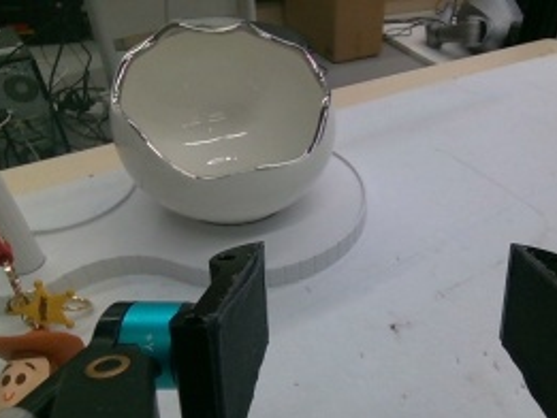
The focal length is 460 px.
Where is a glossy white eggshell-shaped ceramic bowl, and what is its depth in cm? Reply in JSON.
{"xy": [220, 129], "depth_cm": 32.9}
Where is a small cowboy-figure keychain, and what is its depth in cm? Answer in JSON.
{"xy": [22, 370], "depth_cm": 20.7}
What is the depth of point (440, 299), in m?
0.282
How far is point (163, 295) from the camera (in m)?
0.273
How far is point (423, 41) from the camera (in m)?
2.485
